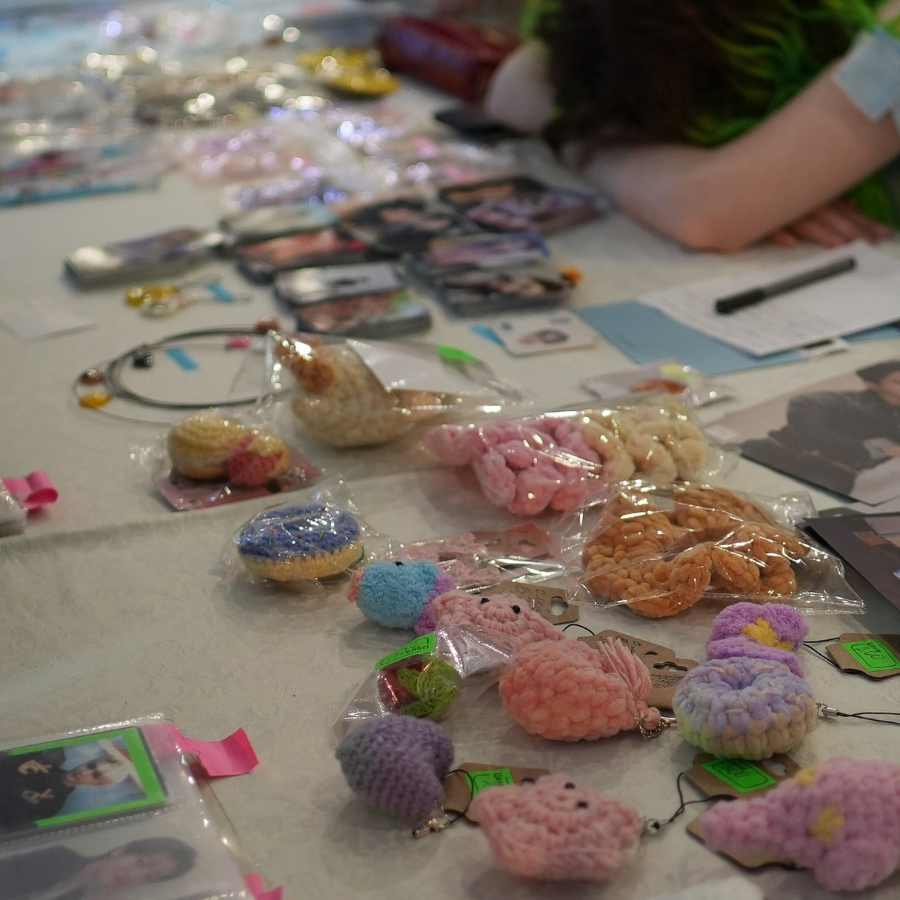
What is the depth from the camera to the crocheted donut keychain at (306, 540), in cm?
107.9
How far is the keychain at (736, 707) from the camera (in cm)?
89.7
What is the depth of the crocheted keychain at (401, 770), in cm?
85.3
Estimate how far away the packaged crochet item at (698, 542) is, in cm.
105.0
